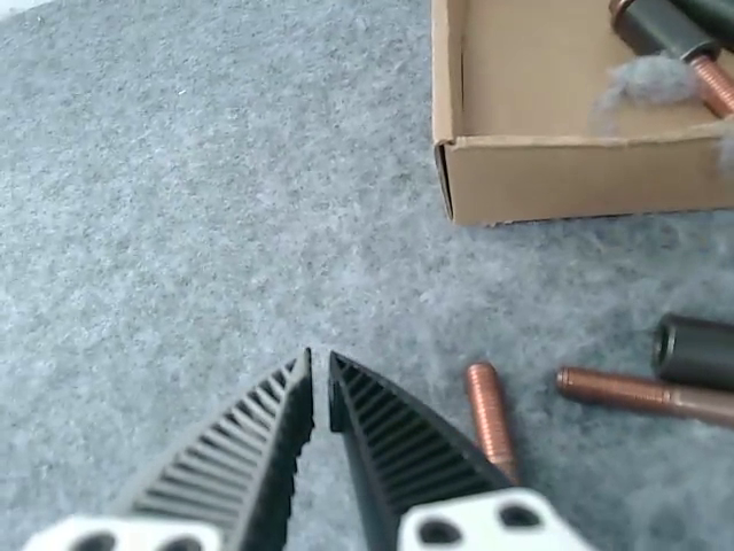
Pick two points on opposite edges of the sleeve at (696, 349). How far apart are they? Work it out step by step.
Actual size ≈ 1.8 cm
Edges: (691, 384), (701, 320)
Apparent size = √((701 - 691)² + (384 - 320)²) = 65 px
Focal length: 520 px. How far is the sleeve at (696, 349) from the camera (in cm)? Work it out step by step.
Distance from the camera = focal length · actual size / apparent size = 520 · 1.8 / 65 = 14.4 cm
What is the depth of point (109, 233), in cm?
23.6
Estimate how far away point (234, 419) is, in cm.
9.9
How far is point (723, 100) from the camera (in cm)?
17.7
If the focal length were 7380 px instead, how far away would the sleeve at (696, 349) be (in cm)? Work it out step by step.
Distance from the camera = focal length · actual size / apparent size = 7380 · 1.8 / 65 = 204.4 cm
